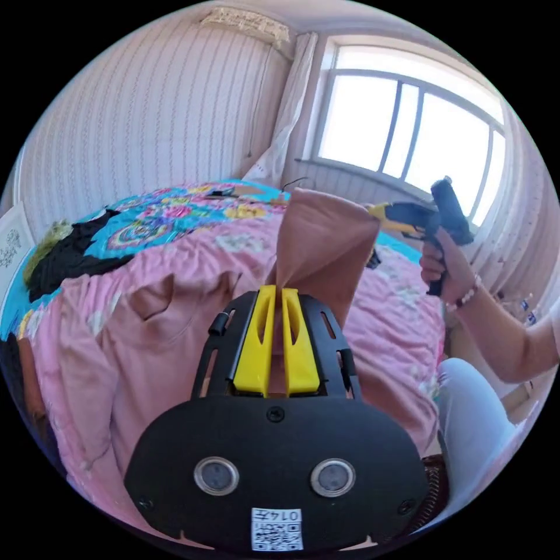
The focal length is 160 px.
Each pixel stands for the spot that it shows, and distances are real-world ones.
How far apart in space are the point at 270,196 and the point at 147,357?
1.172 meters

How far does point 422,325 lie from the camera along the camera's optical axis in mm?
357

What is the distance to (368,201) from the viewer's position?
1321 mm

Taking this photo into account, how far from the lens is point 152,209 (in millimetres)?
686

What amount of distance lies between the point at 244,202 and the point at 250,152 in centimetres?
118.6

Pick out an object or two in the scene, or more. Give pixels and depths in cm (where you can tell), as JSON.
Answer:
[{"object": "window", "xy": [408, 133]}, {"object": "light pink jacket", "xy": [146, 350], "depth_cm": 20.4}]

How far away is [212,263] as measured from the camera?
40.4 cm

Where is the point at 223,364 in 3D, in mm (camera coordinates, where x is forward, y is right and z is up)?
(66, -26, -35)

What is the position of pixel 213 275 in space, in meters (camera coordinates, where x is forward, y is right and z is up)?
(0.376, -0.164, 0.026)

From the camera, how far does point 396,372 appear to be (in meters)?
0.246

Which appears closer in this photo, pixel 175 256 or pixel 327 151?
pixel 175 256

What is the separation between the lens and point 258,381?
61mm

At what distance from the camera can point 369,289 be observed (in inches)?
17.24

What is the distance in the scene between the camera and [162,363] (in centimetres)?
19.9

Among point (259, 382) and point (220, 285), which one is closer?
point (259, 382)

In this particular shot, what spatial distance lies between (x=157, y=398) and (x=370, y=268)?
2.151 feet

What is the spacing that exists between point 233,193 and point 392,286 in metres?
1.108

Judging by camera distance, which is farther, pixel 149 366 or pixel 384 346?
pixel 384 346
